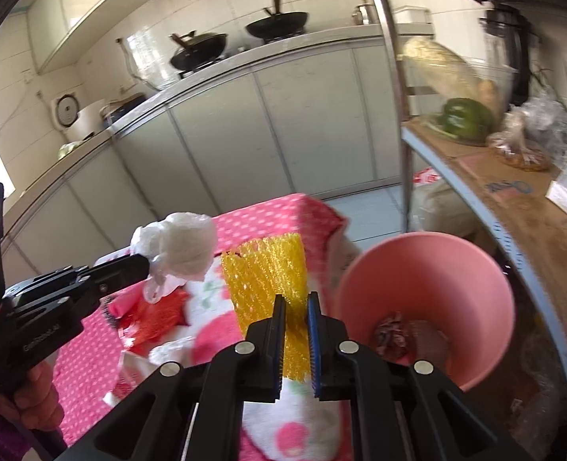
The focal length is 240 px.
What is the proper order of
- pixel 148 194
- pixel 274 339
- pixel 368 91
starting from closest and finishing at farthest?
pixel 274 339
pixel 368 91
pixel 148 194

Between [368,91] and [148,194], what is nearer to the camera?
[368,91]

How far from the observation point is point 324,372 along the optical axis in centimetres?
6.8

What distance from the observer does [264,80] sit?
816 millimetres

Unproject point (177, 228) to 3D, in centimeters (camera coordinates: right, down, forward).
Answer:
(-7.2, -0.2, 15.5)

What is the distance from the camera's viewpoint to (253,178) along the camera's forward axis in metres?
1.107

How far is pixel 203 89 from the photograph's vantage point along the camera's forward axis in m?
0.832

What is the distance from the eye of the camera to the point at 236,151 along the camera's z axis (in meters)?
1.021

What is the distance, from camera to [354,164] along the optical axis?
1.046 metres

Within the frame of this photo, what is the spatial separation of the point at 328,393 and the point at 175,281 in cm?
12.8

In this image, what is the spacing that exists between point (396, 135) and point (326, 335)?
107.6cm

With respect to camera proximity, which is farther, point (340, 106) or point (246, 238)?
point (340, 106)

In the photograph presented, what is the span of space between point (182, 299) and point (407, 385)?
1.010 ft

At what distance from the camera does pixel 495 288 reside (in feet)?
0.686

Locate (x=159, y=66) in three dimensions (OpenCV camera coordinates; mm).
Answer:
(-811, -1063, 1159)

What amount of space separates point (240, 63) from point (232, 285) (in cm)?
92.2

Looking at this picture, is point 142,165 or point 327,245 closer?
point 327,245

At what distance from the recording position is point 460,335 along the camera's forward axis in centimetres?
29.8

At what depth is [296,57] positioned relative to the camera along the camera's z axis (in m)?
0.750

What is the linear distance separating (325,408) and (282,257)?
0.460ft

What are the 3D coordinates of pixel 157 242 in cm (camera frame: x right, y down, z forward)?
(-8.4, 0.7, 14.7)

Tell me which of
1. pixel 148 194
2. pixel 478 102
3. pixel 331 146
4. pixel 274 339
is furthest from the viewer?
pixel 148 194

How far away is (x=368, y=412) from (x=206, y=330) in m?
0.250
